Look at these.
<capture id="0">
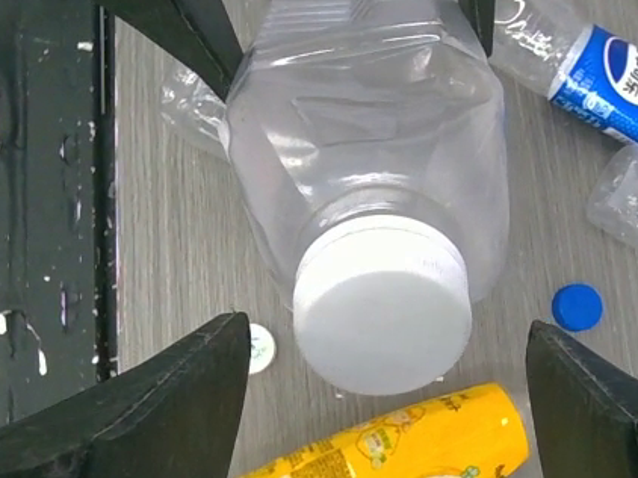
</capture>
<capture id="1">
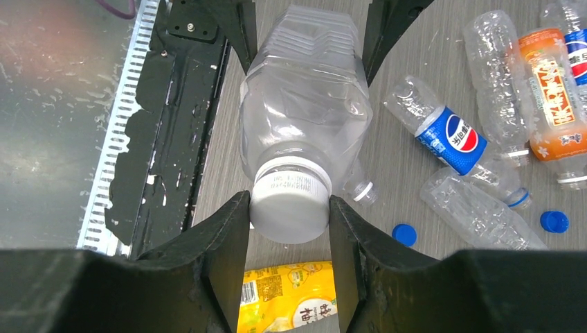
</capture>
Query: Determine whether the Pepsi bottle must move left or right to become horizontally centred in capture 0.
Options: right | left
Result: left
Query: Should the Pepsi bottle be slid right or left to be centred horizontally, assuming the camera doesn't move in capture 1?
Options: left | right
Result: left
